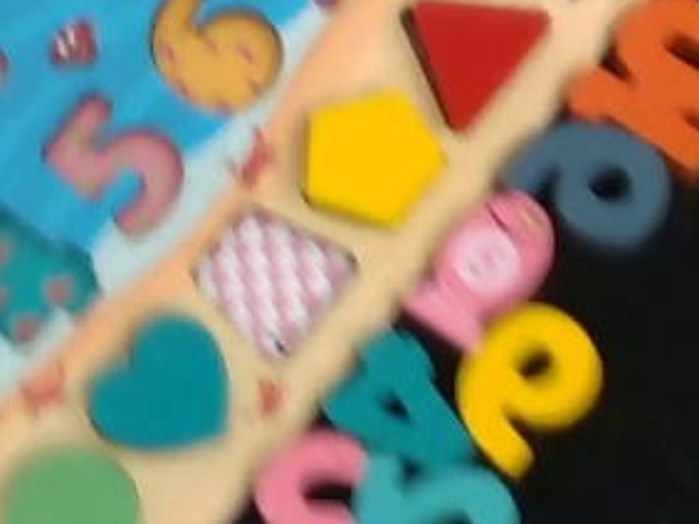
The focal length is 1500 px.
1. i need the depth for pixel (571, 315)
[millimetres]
It's about 341 mm away.
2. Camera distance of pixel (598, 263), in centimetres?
Estimated at 34.5 cm.
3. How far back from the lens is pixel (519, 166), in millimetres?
It's 353 mm away.
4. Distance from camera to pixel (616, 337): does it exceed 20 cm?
yes
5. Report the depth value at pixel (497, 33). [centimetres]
It's about 36.3 cm away.
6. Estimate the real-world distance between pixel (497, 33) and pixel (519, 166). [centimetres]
Roughly 3.4 cm in a straight line.
